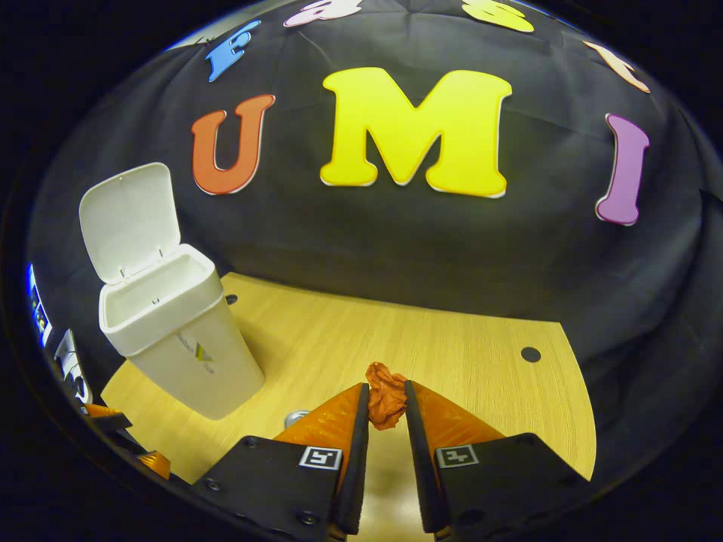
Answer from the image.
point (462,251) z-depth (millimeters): 465
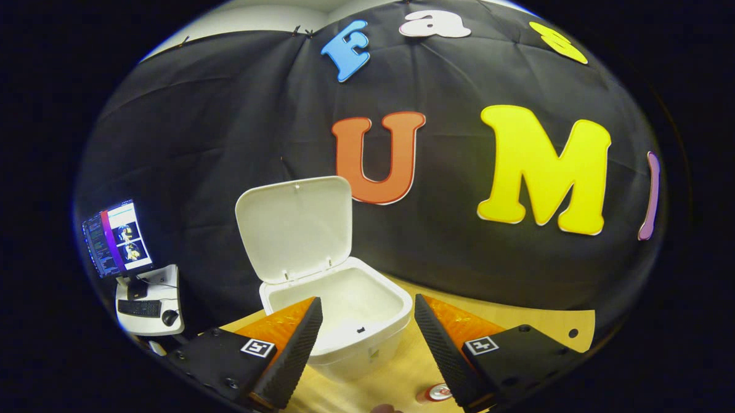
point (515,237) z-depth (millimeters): 374
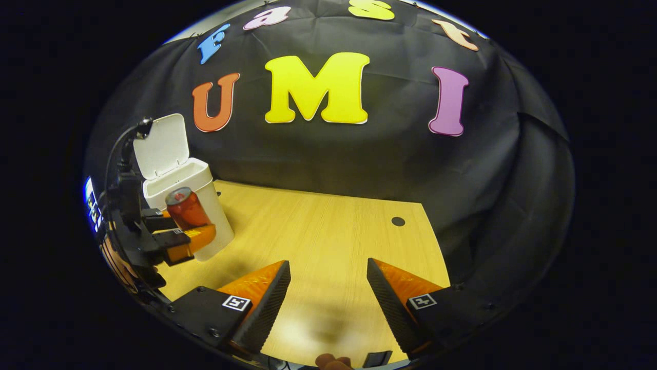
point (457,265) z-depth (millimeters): 594
